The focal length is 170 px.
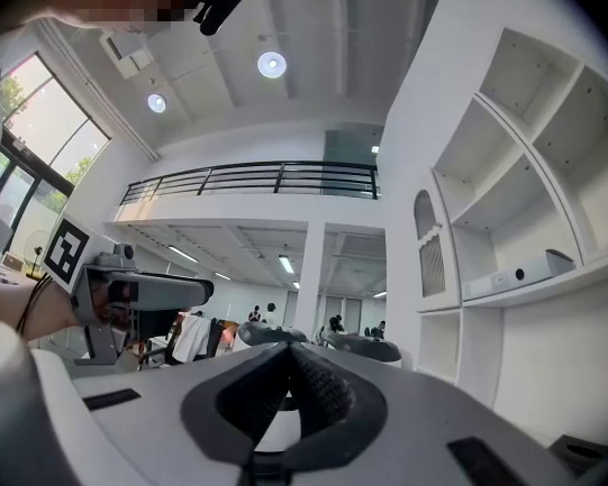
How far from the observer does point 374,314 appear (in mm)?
4878

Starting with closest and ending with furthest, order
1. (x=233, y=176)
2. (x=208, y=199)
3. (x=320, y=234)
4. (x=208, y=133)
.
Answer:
(x=320, y=234), (x=208, y=199), (x=233, y=176), (x=208, y=133)

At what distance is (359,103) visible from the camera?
3409 mm

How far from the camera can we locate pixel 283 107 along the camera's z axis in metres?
3.58

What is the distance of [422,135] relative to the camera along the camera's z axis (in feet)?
3.77

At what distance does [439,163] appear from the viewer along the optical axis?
2.167 ft

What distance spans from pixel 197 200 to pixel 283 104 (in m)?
3.18

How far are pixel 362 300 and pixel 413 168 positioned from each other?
14.851 ft

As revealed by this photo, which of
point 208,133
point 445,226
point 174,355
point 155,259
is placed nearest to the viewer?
point 445,226

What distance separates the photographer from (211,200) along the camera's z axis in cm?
253.5

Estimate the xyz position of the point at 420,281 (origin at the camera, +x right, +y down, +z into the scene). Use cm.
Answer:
(57.7, 17.8, 73.3)

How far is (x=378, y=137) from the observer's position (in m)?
3.44

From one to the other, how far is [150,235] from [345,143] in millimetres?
5504

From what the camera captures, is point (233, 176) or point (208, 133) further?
point (208, 133)

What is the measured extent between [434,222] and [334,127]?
368.6cm

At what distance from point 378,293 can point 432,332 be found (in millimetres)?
4883

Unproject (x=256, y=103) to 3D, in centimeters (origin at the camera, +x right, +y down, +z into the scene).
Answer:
(-118.4, -370.0, 372.8)

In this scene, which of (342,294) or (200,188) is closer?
(200,188)

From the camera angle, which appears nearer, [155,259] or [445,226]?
[445,226]

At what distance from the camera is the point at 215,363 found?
65mm

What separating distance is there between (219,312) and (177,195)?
3.98 meters

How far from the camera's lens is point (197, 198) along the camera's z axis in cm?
260.2

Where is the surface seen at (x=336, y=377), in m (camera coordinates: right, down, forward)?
(0.015, 0.058, 0.061)
